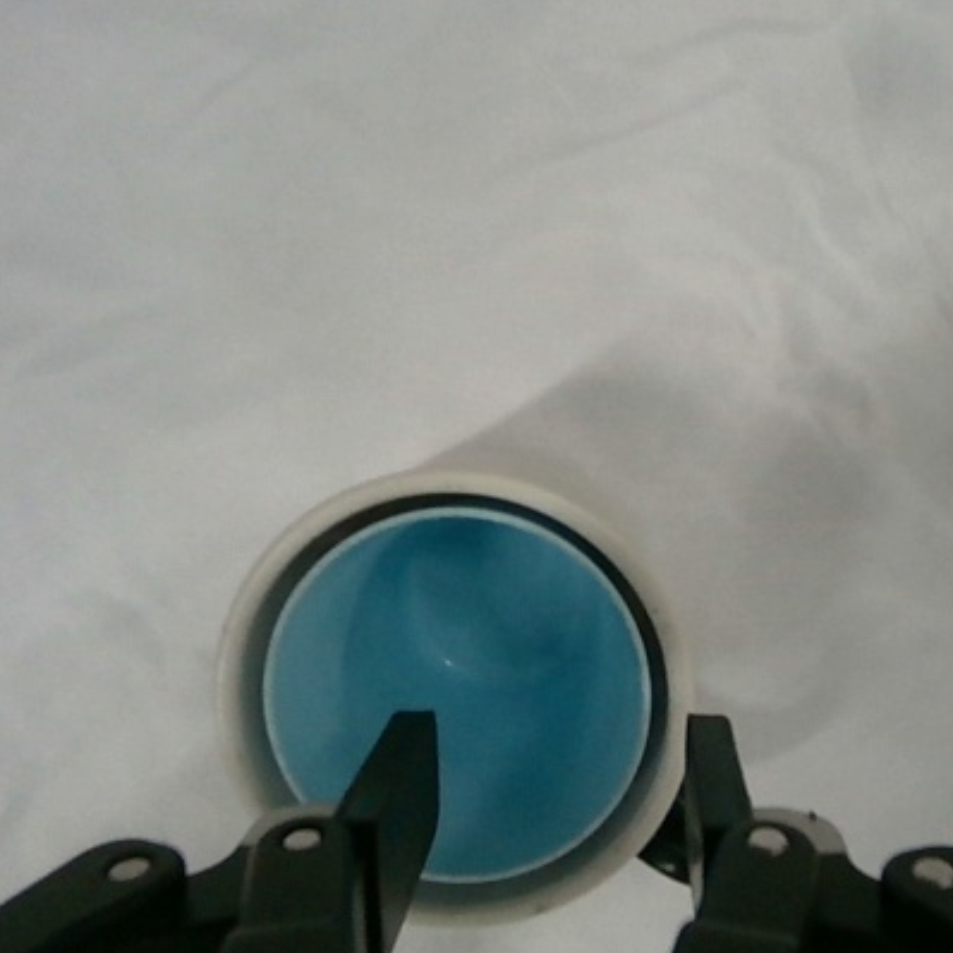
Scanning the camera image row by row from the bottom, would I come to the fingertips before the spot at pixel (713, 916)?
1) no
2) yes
1) no
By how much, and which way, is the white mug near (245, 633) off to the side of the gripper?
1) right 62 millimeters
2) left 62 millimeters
2) left 62 millimeters
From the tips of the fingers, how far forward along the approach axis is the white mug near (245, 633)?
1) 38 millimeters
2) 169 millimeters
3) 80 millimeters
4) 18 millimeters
4) 18 millimeters
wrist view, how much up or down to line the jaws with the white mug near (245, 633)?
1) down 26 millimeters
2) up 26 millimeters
2) up 26 millimeters
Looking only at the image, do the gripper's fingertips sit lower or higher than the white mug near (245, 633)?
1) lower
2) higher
1) lower
